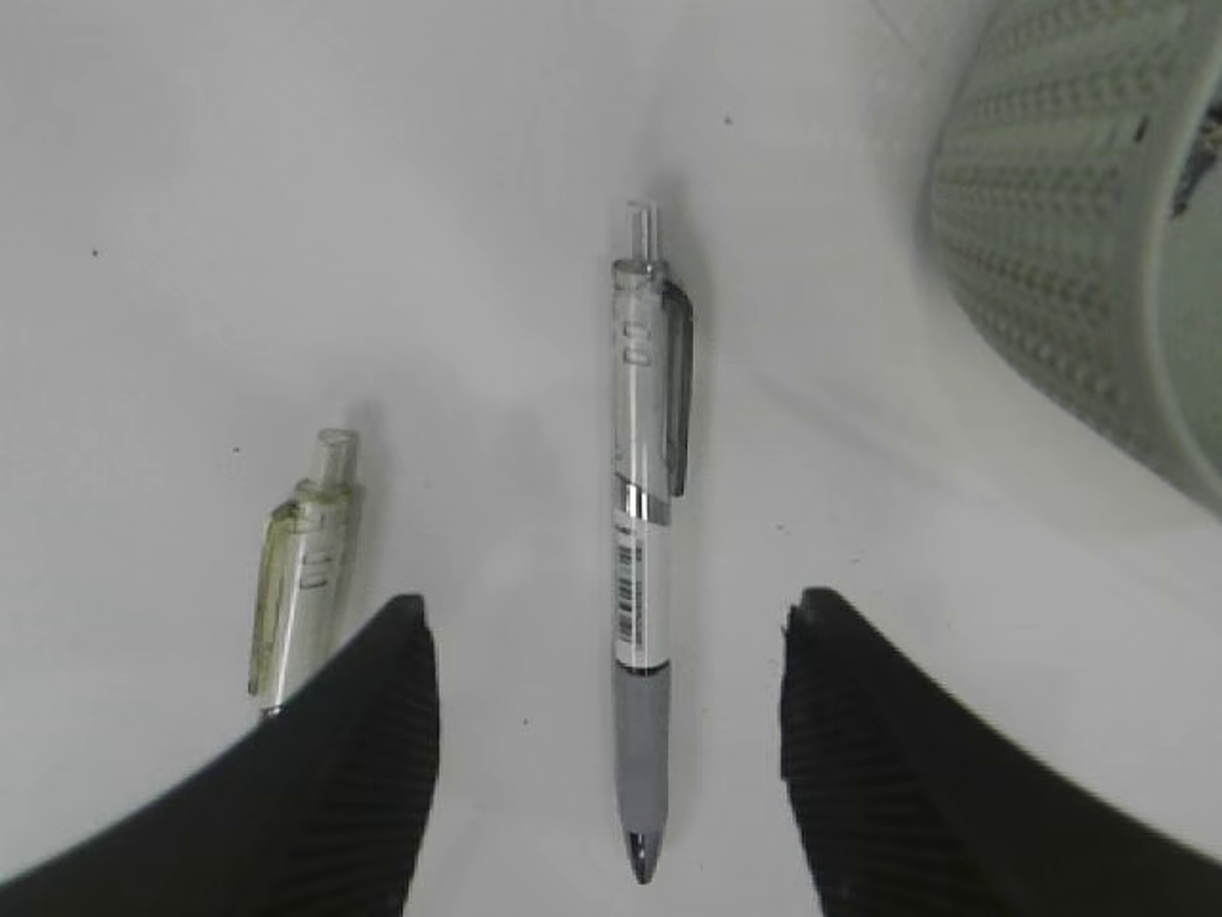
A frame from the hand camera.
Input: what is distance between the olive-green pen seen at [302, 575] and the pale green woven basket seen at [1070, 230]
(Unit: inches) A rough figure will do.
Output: 6 inches
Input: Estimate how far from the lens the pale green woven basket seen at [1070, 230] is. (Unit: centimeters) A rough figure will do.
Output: 11 centimeters
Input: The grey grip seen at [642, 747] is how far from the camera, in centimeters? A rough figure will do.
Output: 20 centimeters
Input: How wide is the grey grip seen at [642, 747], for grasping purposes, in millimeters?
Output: 11 millimeters
